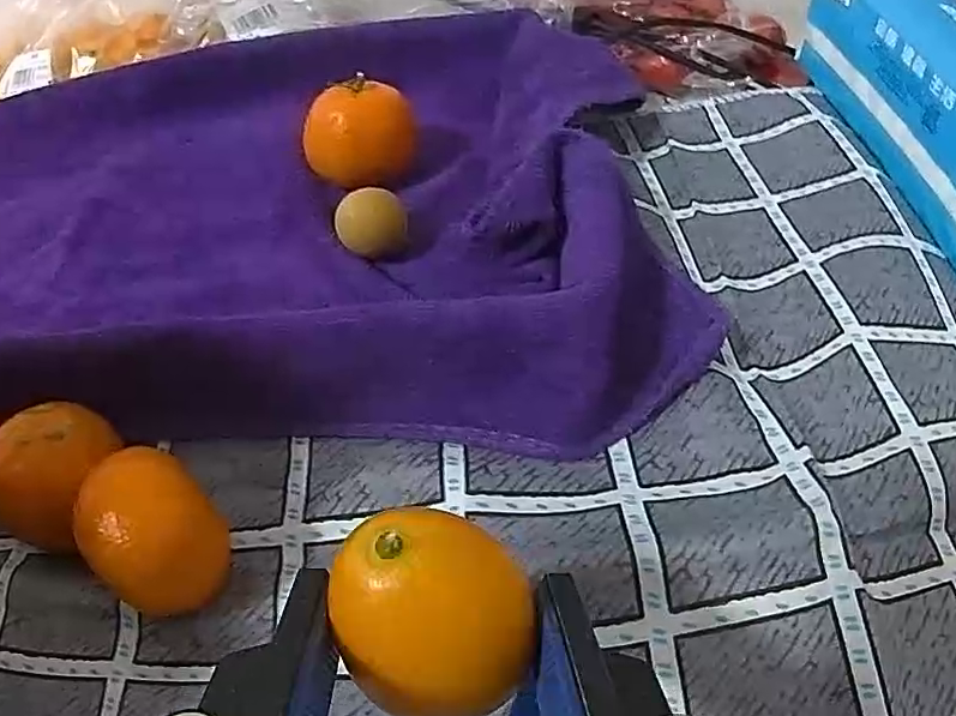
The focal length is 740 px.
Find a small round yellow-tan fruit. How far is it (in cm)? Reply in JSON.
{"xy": [371, 220], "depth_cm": 23.0}
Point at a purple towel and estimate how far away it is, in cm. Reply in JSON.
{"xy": [151, 263], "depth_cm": 25.9}
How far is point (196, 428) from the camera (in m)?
0.201
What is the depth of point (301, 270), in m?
0.241
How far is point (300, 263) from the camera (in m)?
0.244
